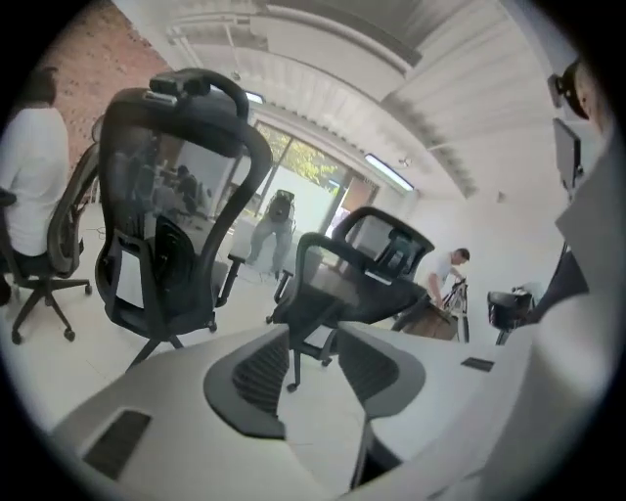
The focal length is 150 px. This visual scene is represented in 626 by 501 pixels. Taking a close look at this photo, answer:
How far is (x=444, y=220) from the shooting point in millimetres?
3460

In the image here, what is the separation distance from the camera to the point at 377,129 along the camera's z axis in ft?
9.30

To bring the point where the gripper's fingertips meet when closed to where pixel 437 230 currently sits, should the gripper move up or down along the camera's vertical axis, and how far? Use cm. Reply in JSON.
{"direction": "up", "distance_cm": 60.2}

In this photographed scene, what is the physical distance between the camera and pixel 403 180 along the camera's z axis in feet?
11.23

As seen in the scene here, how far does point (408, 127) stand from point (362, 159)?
7.392 ft

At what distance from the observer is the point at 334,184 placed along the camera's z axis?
16.141 feet

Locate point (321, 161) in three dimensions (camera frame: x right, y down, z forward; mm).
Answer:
(158, -2993, 4638)

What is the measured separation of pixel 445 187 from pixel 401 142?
1.94 meters

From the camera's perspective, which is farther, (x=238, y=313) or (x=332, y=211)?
(x=332, y=211)

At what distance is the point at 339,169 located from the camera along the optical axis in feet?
15.83

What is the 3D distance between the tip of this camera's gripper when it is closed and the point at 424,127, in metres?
3.74

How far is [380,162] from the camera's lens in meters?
3.19

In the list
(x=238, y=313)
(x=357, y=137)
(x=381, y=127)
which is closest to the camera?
(x=238, y=313)

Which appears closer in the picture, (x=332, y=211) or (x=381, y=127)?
(x=381, y=127)

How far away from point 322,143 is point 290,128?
43.86 inches

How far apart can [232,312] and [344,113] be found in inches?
178.59

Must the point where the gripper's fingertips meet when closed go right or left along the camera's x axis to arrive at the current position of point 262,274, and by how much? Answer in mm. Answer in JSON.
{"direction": "left", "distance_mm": 1080}

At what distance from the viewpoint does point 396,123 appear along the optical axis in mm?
2234

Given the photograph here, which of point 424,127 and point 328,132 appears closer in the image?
point 424,127

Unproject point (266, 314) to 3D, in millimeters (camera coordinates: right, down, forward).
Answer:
(-671, 876, 1836)

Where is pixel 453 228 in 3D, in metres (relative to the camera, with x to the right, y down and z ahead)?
(3.673, -0.562, 3.134)

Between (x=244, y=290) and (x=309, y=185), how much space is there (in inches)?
156.14

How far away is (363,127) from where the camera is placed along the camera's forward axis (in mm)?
3003

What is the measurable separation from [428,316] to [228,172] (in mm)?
6335

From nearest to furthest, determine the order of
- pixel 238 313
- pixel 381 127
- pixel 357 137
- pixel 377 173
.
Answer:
pixel 238 313 → pixel 381 127 → pixel 357 137 → pixel 377 173

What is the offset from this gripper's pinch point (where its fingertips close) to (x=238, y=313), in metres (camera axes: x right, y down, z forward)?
(-0.969, 0.736, 1.500)

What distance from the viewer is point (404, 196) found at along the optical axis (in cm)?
509.9
